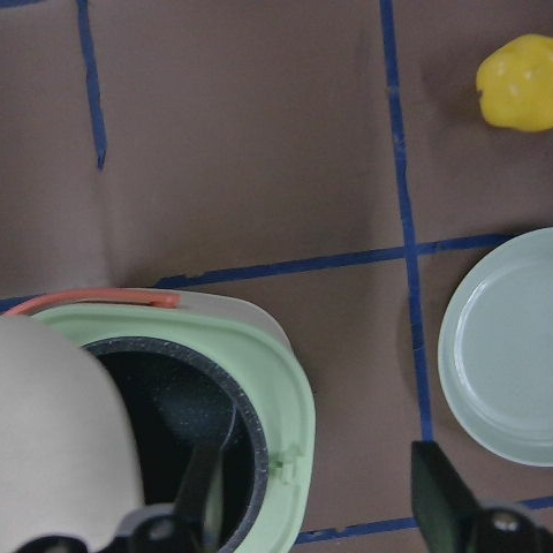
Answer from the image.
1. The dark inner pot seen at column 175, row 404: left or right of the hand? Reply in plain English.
Left, judging by the image.
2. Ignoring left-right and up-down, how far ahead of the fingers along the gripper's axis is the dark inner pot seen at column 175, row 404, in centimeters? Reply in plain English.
18.8 centimeters.
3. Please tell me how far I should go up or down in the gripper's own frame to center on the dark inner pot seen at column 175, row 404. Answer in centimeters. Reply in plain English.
Move the gripper 4.4 centimeters down.
